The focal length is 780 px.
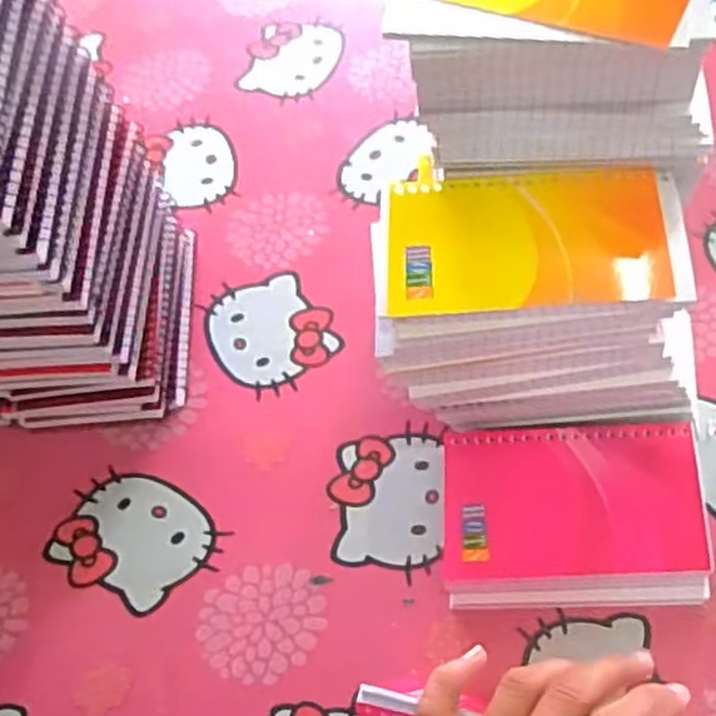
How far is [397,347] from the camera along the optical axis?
0.370 meters

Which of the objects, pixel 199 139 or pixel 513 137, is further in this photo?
pixel 199 139

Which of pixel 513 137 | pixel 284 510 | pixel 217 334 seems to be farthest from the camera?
pixel 217 334

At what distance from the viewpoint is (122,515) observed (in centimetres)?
46.5

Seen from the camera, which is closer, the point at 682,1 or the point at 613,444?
the point at 682,1

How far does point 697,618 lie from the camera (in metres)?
0.361

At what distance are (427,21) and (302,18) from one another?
0.338 meters

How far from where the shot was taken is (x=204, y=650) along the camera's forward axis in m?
0.411

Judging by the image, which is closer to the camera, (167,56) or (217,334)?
(217,334)

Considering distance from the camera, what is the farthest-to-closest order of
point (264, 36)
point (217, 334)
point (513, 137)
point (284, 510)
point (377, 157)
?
1. point (264, 36)
2. point (377, 157)
3. point (217, 334)
4. point (284, 510)
5. point (513, 137)

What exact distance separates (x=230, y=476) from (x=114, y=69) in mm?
369

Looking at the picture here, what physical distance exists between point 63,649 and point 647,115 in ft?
1.312

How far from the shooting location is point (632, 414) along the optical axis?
40.2cm

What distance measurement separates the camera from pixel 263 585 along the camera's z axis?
0.423 meters

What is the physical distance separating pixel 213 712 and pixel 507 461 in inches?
7.67

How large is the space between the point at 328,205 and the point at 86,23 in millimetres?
292

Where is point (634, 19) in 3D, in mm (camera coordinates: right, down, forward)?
(120, -143, 341)

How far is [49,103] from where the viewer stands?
41.5 centimetres

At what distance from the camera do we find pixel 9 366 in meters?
0.458

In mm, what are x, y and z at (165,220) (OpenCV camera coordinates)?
(-112, -80, 525)

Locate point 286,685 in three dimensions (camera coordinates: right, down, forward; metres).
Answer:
(-0.036, 0.167, 0.393)

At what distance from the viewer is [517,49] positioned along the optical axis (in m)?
0.359

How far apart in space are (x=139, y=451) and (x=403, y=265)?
206mm
